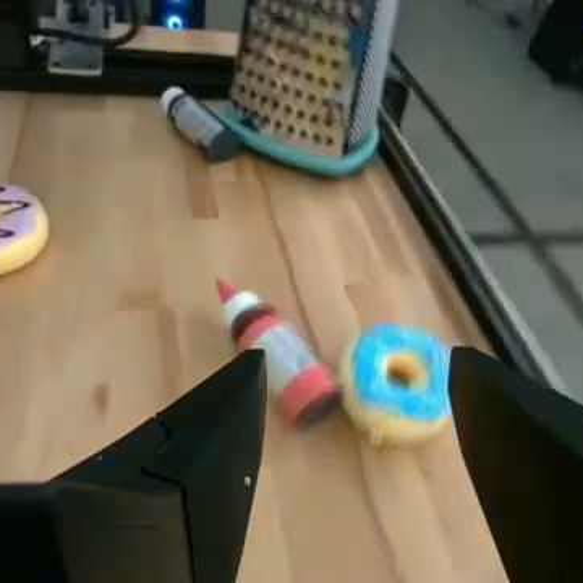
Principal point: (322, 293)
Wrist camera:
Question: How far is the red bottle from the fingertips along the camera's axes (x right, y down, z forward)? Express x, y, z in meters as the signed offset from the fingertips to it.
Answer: -0.020, 0.036, 0.200

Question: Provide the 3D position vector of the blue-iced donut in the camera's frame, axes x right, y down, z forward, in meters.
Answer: 0.051, 0.044, 0.346

